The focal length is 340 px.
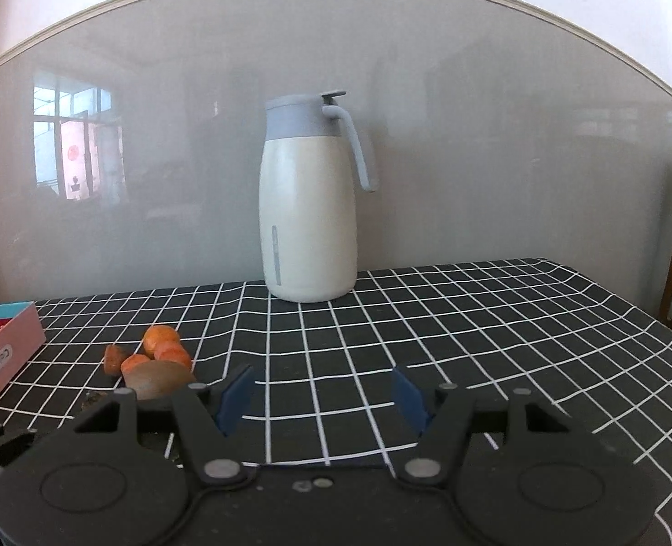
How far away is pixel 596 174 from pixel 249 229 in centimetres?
73.3

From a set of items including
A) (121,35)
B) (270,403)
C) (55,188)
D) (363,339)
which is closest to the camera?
(270,403)

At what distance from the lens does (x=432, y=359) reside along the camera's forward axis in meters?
0.304

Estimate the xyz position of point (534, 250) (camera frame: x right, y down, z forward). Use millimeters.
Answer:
(394, -48, 593)

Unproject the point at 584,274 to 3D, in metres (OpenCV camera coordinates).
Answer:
(0.571, -0.006, 0.630)

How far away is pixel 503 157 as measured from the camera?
0.533 meters

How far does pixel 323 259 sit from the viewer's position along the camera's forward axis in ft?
1.355

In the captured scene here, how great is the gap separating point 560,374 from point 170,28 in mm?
695

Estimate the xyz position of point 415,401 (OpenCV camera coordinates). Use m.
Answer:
(0.025, 0.039, 0.098)

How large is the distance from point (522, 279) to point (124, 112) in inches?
27.15

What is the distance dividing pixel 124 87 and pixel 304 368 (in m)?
0.511

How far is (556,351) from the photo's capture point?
291 millimetres

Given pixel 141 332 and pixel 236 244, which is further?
pixel 236 244

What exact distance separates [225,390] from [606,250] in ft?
2.870

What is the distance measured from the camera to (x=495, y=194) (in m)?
0.550

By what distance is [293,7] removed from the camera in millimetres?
417

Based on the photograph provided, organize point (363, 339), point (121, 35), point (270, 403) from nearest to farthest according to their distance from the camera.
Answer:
point (270, 403) → point (363, 339) → point (121, 35)

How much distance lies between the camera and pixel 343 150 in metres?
0.397

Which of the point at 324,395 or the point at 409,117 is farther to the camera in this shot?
the point at 409,117

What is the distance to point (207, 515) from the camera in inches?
1.60

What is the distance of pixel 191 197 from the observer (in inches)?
18.97

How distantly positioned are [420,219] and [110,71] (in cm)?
58.3

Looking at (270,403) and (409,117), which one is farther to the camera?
(409,117)
